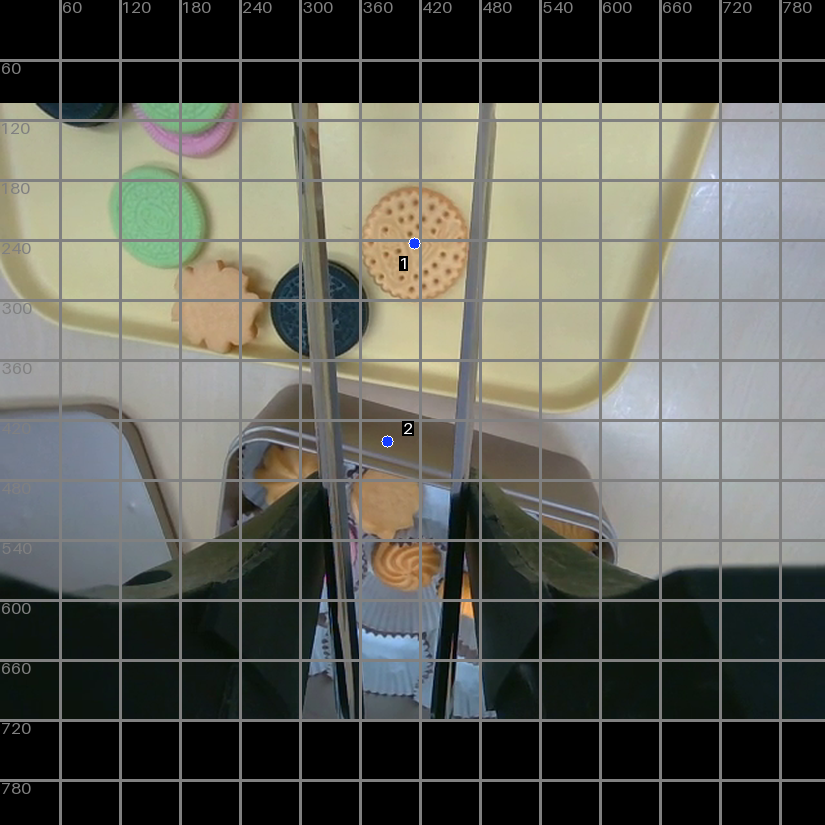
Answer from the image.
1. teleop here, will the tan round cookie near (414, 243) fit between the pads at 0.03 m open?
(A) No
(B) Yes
(A)
